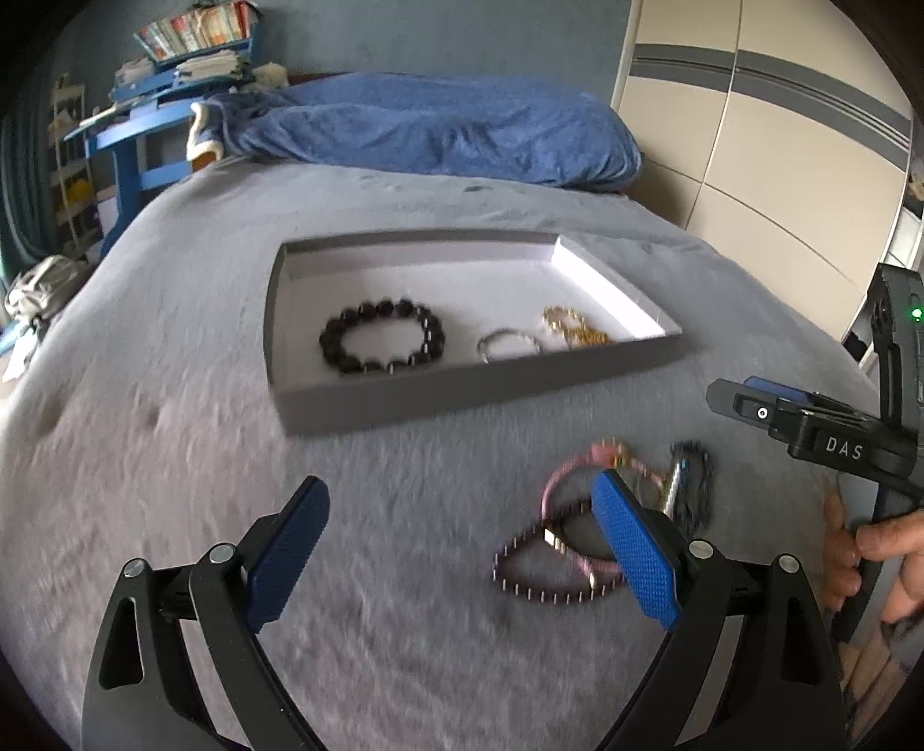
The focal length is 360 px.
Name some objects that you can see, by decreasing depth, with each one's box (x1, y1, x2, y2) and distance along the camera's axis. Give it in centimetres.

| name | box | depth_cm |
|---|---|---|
| blue blanket | [191, 73, 642, 191] | 87.4 |
| gray shallow box | [264, 230, 681, 436] | 31.5 |
| gold bracelet | [542, 306, 613, 349] | 28.3 |
| black cord bracelet | [319, 298, 446, 374] | 22.0 |
| pink bracelet | [540, 438, 665, 590] | 18.0 |

